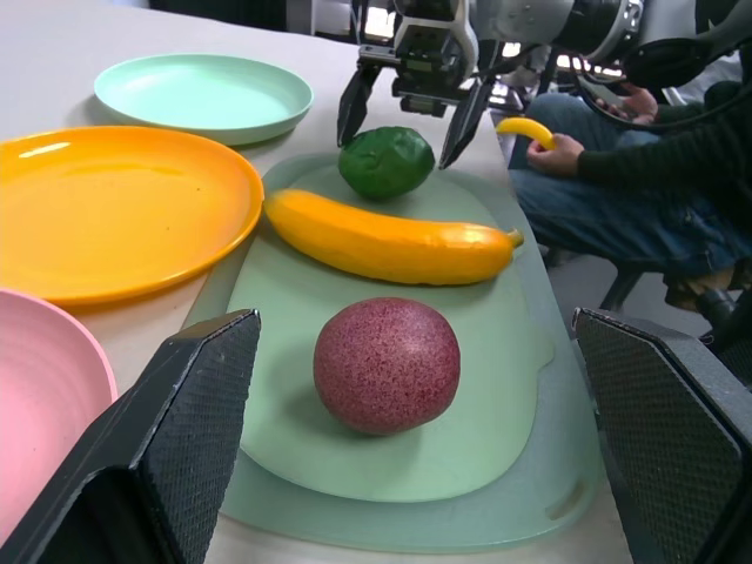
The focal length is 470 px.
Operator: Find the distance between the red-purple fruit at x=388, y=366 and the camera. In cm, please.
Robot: Roughly 17.5 cm
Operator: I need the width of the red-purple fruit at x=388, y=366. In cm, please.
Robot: Roughly 5.9 cm
